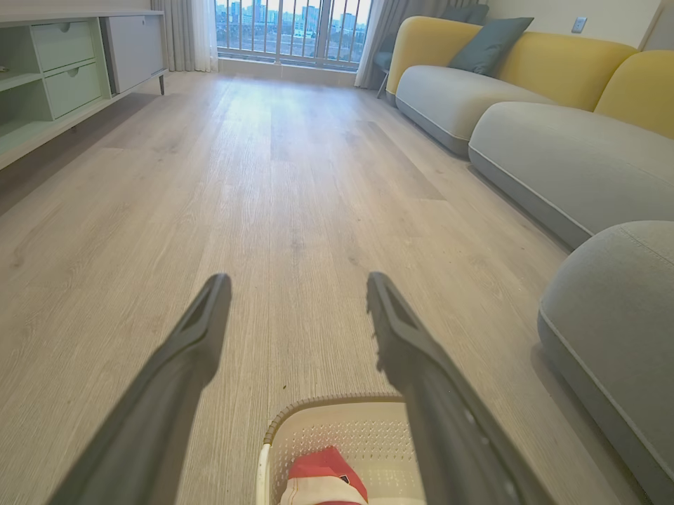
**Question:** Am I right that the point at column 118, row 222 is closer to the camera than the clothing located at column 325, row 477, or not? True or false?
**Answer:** False

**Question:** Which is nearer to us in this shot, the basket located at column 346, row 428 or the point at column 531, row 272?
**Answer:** The basket located at column 346, row 428

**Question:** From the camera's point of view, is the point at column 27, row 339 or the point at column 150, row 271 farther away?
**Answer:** The point at column 150, row 271

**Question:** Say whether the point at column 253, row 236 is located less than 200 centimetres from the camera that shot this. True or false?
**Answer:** True

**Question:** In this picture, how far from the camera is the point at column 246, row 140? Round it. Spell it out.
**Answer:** One hundred seventy-three centimetres

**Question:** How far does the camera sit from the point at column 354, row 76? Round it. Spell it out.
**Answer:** Three hundred sixty centimetres

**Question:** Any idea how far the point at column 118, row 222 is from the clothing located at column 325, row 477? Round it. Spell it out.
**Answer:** Ninety-one centimetres

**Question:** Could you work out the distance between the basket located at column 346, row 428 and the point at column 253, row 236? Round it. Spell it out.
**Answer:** Sixty-seven centimetres

